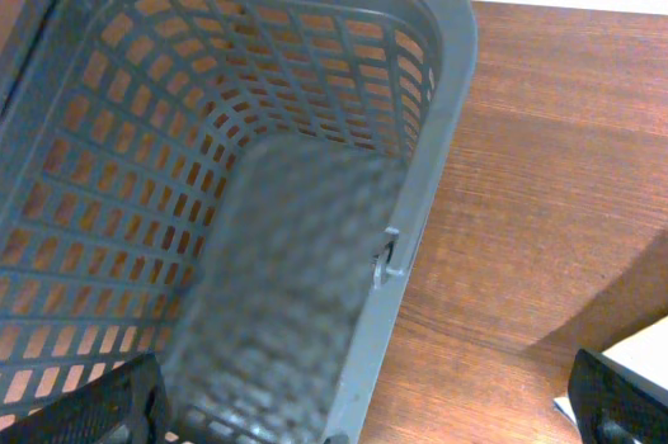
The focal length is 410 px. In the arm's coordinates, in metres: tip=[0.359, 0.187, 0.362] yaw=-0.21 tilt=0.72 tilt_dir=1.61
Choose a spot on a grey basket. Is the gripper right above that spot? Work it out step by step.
Grey basket: pixel (211, 133)
Going straight down, the gripper lands at: (440, 340)
Gap right in the image ≈ -0.236 m
Gap up in the image ≈ 0.218 m
Image right, in the arm's axes = (cos(yaw), sin(yaw)) = (cos(-0.21), sin(-0.21)) = (0.978, -0.208)
Image up, in the arm's axes = (-sin(yaw), cos(yaw)) = (0.208, 0.978)
Move = gap right × image right + gap up × image up = -0.236 × (0.978, -0.208) + 0.218 × (0.208, 0.978) = (-0.185, 0.262) m
Target = tip + move = (0.359, 0.187) + (-0.185, 0.262) = (0.174, 0.449) m
Length of the move = √((-0.185)² + 0.262²) = 0.321 m
Lined up (within 0.02 m)? 0.321 ≥ 0.02, so no
